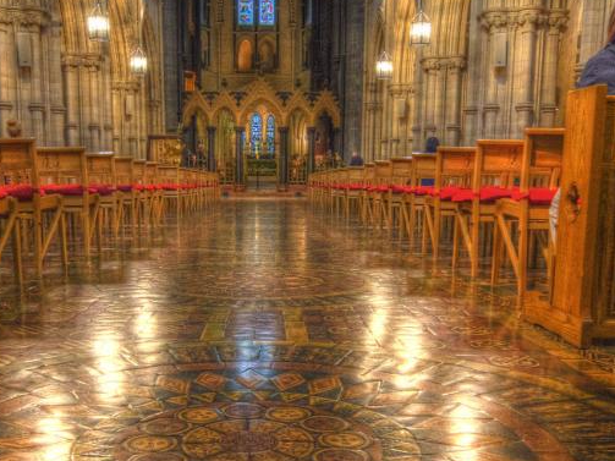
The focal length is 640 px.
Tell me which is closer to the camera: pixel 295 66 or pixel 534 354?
pixel 534 354

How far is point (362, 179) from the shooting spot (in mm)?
12354

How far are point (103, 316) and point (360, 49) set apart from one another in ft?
94.2

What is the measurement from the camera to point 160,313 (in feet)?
12.8

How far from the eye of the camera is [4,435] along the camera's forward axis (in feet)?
6.57

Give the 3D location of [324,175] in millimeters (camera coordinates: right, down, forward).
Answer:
(364, -1412, 16930)

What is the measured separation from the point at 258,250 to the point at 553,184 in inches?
125

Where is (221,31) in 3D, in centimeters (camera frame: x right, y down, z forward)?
(-568, -1268, 4125)

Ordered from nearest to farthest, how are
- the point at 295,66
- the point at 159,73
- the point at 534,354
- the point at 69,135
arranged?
the point at 534,354
the point at 69,135
the point at 159,73
the point at 295,66

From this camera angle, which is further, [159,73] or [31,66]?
[159,73]

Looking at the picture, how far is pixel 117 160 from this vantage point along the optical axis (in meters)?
8.83

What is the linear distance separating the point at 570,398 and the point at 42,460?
6.48 feet

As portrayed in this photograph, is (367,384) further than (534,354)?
No

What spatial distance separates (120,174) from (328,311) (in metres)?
5.92

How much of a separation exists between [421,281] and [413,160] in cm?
289

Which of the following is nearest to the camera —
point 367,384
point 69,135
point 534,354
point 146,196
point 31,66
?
point 367,384

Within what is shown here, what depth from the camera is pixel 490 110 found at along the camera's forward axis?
47.6ft

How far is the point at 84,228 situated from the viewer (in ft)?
21.1

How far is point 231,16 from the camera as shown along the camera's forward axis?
41.4 metres

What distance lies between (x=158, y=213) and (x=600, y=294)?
847cm

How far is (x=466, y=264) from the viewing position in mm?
6544

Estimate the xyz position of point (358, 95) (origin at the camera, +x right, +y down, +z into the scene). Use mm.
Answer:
(2218, -6188, 30428)

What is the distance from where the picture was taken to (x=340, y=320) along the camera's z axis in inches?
151
